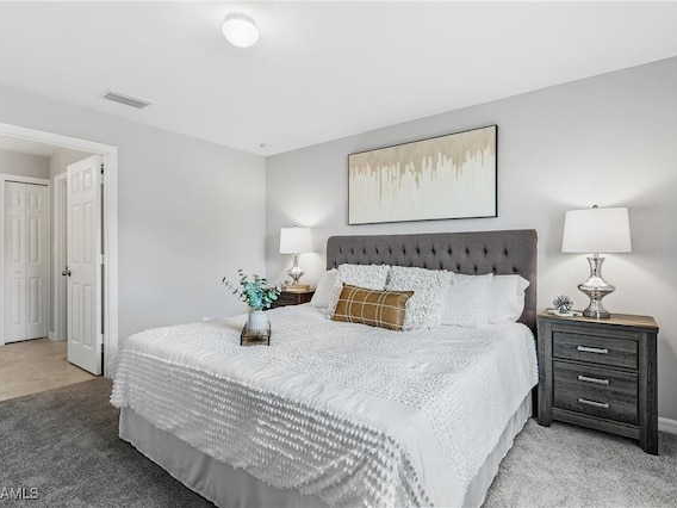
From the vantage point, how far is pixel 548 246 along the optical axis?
2.88m

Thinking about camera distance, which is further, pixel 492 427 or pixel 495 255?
pixel 495 255

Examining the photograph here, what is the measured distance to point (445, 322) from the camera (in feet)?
8.71

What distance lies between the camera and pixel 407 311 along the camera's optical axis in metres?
2.55

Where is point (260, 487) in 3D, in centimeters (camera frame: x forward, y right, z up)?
(152, -33, -98)

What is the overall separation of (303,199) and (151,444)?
10.3 feet

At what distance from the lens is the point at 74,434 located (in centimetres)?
239

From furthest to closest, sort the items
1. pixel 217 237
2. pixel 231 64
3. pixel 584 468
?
pixel 217 237, pixel 231 64, pixel 584 468

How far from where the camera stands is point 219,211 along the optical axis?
450 cm

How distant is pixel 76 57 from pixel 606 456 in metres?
4.21

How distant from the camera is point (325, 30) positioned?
7.06 ft

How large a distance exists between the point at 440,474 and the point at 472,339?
1.13 metres

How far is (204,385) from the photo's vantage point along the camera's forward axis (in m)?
1.71

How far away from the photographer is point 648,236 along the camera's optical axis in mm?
2508

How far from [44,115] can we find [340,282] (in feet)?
9.52

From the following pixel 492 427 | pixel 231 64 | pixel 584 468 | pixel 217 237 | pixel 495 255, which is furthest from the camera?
pixel 217 237

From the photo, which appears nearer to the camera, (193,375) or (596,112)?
(193,375)

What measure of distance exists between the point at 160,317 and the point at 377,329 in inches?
102

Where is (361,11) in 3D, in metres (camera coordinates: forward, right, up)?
(1.98, 0.13, 1.33)

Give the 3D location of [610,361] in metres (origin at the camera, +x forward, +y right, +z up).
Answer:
(2.29, 1.72, -0.68)

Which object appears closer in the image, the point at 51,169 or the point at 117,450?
the point at 117,450

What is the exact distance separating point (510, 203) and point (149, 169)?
3.56 m

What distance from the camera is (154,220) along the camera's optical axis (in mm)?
3865
